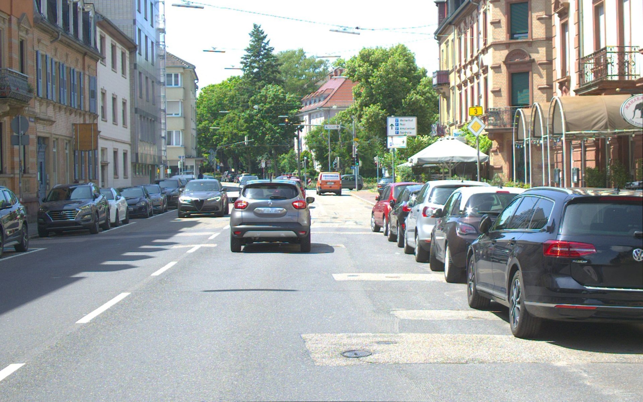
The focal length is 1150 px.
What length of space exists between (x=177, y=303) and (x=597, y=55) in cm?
2556

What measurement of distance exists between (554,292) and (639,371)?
3.39 ft

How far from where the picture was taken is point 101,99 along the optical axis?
57682 millimetres

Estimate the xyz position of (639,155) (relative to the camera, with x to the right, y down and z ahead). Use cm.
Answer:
(931, -118, 3340)

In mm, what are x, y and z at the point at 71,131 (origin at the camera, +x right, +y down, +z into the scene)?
(-10970, -2854, 50728)

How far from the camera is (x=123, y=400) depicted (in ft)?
26.1

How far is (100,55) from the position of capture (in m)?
57.3

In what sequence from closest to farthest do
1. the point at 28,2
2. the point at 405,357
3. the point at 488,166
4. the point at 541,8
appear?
1. the point at 405,357
2. the point at 28,2
3. the point at 541,8
4. the point at 488,166

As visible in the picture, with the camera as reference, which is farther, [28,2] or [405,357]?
[28,2]

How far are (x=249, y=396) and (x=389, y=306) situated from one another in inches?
245

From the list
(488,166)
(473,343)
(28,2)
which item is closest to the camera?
(473,343)

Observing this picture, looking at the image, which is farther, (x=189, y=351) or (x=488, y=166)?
(x=488, y=166)

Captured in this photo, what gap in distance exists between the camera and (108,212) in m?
36.8

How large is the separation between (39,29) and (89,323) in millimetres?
34028

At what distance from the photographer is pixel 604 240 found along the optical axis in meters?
10.2

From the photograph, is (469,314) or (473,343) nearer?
(473,343)

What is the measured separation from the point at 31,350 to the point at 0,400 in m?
2.38

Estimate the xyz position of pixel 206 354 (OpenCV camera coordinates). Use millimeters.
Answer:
(-991, 1373, 10033)

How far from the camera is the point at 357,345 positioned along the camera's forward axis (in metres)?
10.7

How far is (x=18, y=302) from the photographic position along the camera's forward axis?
14771 millimetres

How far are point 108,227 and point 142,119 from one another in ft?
119

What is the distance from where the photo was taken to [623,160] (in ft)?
112

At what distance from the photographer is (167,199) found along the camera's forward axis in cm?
5510
